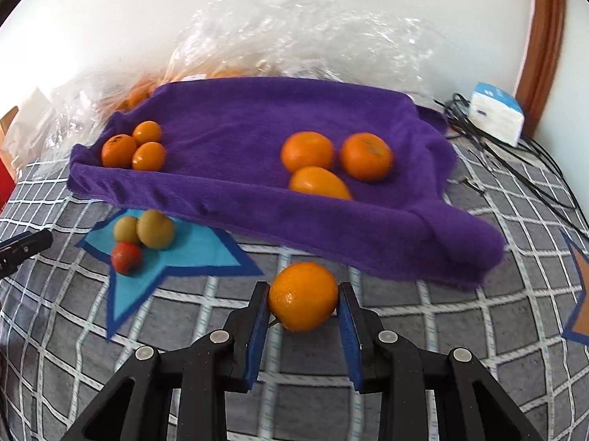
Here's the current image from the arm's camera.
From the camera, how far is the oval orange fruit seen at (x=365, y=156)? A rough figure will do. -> Depth: 18 centimeters.
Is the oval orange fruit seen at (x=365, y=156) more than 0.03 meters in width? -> Yes
